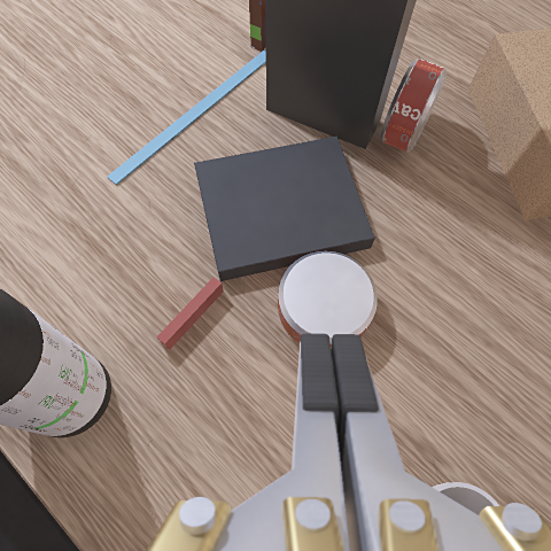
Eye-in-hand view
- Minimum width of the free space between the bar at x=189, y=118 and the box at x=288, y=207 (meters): 0.05
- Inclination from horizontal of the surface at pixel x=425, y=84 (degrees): 15
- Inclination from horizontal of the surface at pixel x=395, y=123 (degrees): 73
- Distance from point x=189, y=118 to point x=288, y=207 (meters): 0.16
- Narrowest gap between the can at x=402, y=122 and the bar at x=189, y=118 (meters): 0.16
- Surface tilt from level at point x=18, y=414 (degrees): 90
